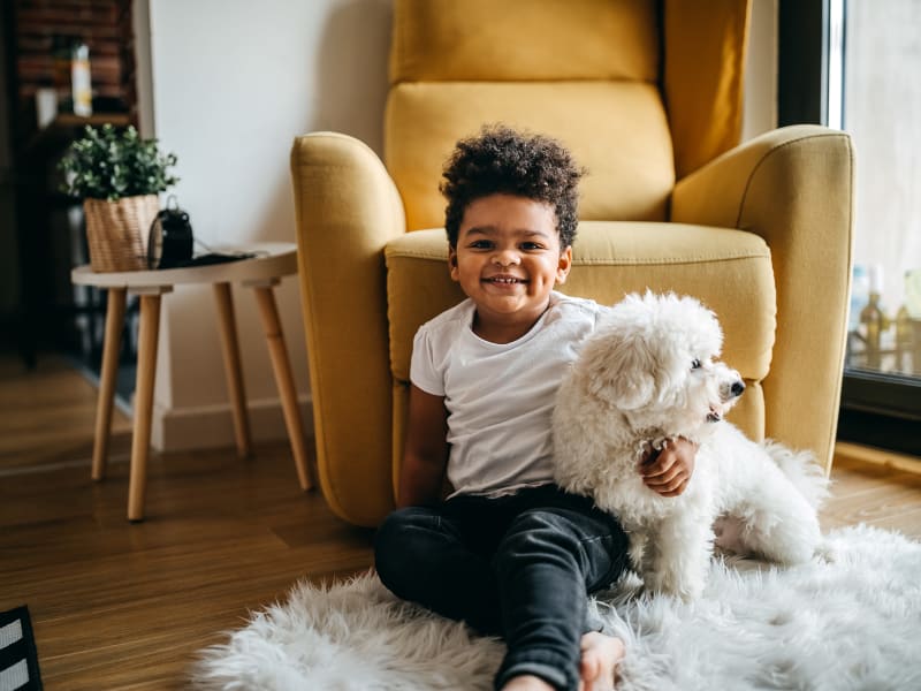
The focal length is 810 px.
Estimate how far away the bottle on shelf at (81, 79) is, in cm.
356.8
